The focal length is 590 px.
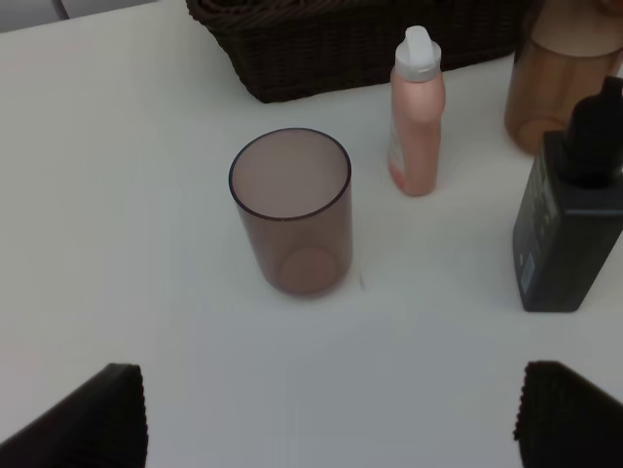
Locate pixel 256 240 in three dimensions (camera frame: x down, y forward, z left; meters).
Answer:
(0.006, 0.356, 0.033)

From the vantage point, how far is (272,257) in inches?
14.39

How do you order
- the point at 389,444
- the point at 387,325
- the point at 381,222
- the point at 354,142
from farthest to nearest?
the point at 354,142, the point at 381,222, the point at 387,325, the point at 389,444

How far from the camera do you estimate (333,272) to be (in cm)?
39.2

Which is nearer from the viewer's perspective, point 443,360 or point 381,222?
point 443,360

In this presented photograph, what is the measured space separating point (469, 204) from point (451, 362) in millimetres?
130

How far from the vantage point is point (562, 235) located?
0.316m

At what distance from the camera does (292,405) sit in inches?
14.50

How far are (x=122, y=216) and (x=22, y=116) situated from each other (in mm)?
156

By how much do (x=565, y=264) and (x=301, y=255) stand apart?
0.497 feet

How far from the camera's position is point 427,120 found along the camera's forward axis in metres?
0.387

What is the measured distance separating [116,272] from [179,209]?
2.68 inches

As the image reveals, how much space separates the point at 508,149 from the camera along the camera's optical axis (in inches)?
18.90

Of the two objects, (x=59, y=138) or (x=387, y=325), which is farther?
(x=59, y=138)

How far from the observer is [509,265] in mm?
418

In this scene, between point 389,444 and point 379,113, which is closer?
point 389,444

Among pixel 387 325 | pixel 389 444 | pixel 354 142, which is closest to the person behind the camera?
pixel 389 444

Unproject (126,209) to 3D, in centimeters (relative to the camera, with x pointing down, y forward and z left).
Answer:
(-1.7, 46.2, 14.3)

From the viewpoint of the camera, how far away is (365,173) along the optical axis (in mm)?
474

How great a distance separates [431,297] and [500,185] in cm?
11.5

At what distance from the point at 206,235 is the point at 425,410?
200 millimetres

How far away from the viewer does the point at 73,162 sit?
0.492m

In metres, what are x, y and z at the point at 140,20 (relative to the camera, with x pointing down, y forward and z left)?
(-0.210, 0.598, 0.170)
